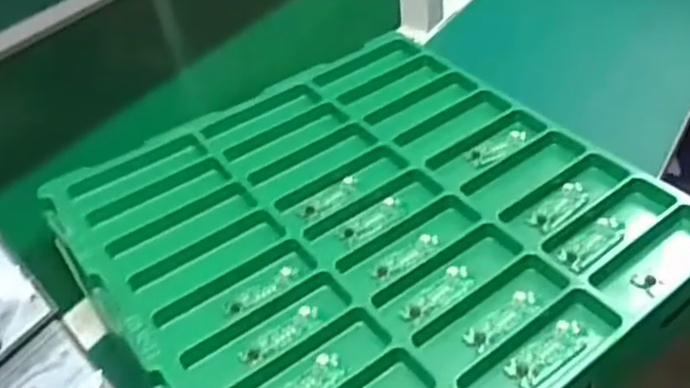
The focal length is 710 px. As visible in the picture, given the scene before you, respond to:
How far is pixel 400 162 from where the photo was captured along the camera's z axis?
0.582 meters

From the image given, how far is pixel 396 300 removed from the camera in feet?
1.578

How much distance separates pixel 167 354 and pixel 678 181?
1529mm

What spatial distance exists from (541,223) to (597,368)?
0.125 metres

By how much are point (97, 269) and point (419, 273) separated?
22.5 cm

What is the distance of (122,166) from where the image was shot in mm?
608

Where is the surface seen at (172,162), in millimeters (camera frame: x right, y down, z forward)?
(-144, -27, 611)

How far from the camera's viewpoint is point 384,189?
0.569 meters

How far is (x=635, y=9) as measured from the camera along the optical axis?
1022mm

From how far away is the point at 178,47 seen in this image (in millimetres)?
1098

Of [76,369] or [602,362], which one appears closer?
[76,369]

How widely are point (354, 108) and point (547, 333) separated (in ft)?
0.926

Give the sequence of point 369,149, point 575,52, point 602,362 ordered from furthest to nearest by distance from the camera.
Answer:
point 575,52 > point 369,149 > point 602,362

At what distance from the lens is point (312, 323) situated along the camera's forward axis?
0.479 m

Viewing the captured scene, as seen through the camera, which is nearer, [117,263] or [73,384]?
[73,384]

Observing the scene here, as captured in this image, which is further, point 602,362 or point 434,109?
point 434,109

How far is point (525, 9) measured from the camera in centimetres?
108.2

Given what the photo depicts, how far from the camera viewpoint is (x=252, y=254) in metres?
0.525

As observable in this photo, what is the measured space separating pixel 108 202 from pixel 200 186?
0.232 feet

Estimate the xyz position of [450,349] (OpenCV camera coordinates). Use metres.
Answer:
(0.066, 0.097, 0.446)

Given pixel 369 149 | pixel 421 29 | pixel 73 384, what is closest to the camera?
pixel 73 384

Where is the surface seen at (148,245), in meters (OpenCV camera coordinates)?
(-0.144, 0.037, 0.540)

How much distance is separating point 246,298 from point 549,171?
25.4 cm
